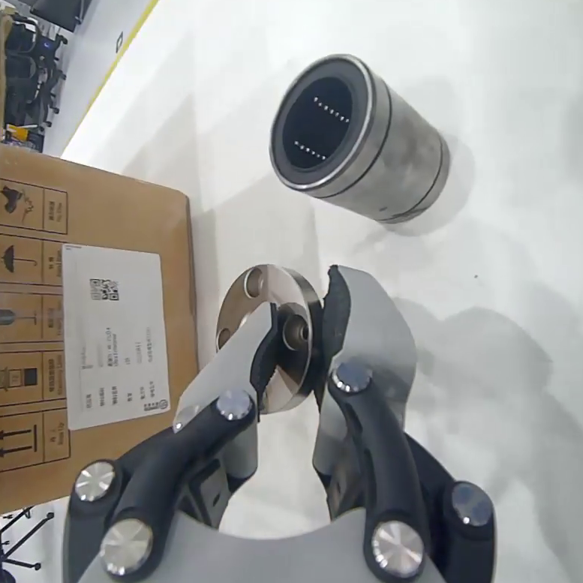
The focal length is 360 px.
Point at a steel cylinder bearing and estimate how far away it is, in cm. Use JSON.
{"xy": [364, 140], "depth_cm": 12.3}
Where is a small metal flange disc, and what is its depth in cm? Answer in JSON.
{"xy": [246, 297], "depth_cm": 14.1}
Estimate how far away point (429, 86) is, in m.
0.18
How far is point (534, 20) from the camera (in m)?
0.14
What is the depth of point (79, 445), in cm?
22.8
